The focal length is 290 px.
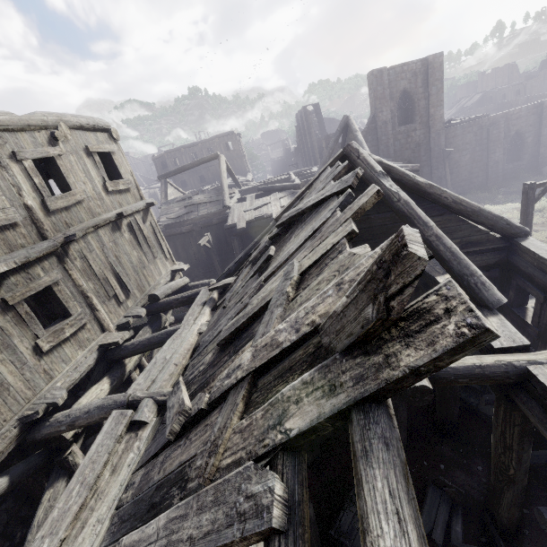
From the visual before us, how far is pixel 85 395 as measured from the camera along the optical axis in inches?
267

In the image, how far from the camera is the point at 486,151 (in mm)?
26973

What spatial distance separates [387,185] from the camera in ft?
21.1

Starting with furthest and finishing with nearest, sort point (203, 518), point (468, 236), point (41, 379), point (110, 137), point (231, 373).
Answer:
1. point (110, 137)
2. point (468, 236)
3. point (41, 379)
4. point (231, 373)
5. point (203, 518)

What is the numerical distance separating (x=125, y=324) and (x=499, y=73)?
104325 millimetres

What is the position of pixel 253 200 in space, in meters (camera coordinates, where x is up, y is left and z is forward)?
(4.46, 1.22, 17.42)

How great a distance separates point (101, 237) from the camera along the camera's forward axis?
334 inches

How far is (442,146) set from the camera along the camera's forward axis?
26.4 metres

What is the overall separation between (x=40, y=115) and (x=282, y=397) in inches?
376

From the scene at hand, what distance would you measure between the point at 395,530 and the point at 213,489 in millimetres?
1399

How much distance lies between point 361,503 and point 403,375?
1.81 feet

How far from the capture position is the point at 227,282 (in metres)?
7.82

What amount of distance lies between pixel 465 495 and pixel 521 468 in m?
2.65

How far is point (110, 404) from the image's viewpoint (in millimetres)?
5199

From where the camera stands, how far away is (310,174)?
2109cm

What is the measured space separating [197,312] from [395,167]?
6.36m

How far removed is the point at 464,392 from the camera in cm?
941

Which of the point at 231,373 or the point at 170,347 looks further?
the point at 170,347

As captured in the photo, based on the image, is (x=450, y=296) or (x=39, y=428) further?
(x=39, y=428)

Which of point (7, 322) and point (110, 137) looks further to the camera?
point (110, 137)

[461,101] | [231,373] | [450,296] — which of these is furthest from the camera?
[461,101]

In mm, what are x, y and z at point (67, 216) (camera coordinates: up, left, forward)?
(1517, 5469, 7595)

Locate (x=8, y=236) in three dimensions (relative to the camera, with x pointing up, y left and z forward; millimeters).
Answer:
(799, 5669, 6115)
